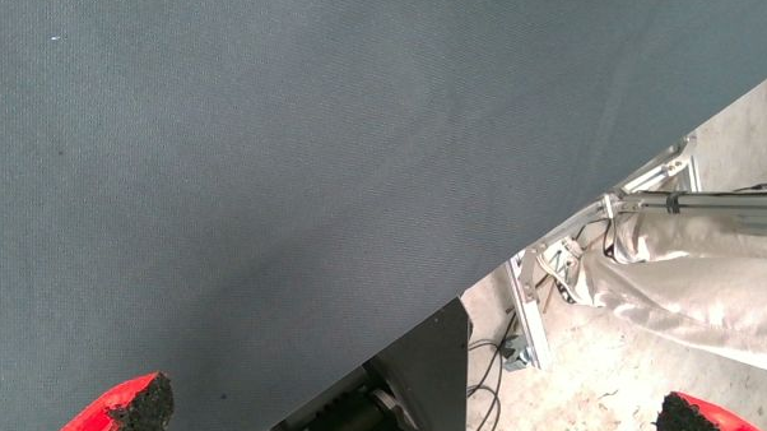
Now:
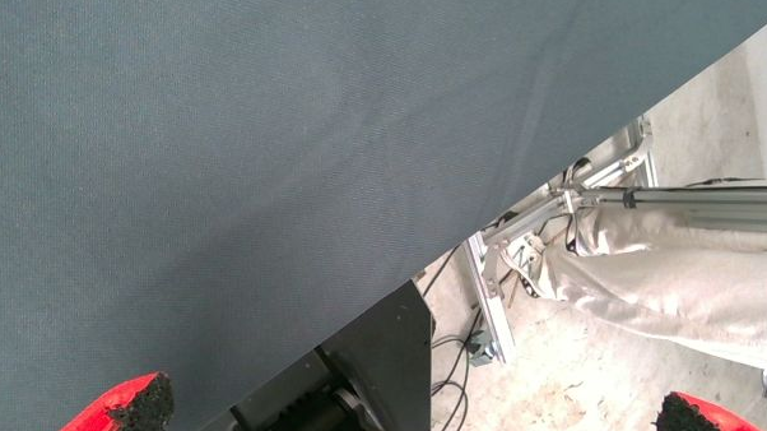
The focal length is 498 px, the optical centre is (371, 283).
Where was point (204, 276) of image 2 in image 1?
[295, 268]
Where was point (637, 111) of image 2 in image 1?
[712, 112]
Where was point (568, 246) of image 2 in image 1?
[606, 252]
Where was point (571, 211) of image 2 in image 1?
[610, 215]
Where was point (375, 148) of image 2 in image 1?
[458, 146]
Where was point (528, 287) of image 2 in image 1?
[564, 292]
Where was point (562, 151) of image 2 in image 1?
[637, 150]
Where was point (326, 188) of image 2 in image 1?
[411, 184]
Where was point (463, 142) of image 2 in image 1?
[541, 141]
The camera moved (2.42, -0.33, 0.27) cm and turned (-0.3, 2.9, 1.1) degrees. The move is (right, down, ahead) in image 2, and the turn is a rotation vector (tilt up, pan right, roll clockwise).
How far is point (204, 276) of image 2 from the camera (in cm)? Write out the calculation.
In image 1: (295, 268)
Lens distortion: small
With the camera's turn undone = (295, 268) rotated by (0.3, -2.9, -1.1) degrees = (269, 267)
Shift in x = 269 − 204 = 65 px
Pixels from centre = 269 − 371 = -102 px
Depth = (focal length × move right − pixels from centre × move ahead) ÷ shift = (498 × 2.42 − (-102) × 0.27) ÷ 65 = (1205.16 − (-27.54)) ÷ 65 = 1232.7 ÷ 65 = 19.0 cm
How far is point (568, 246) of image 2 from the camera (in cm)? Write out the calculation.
In image 1: (606, 252)
Lens distortion: small
With the camera's turn undone = (606, 252) rotated by (0.3, -2.9, -1.1) degrees = (575, 246)
Shift in x = 575 − 568 = 7 px, too small to triangulate
Depth by eye ≈ 145.2 cm
